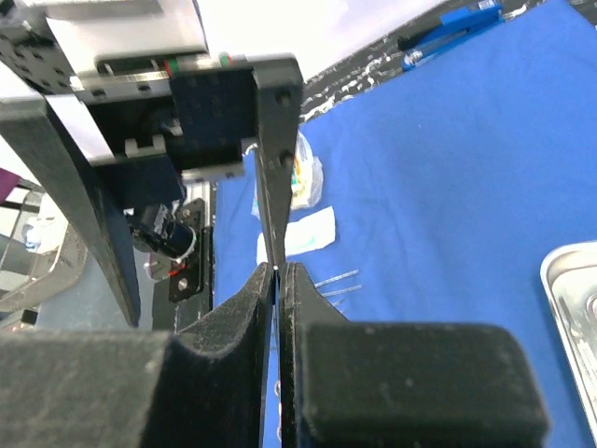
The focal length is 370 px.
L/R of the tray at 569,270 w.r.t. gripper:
right
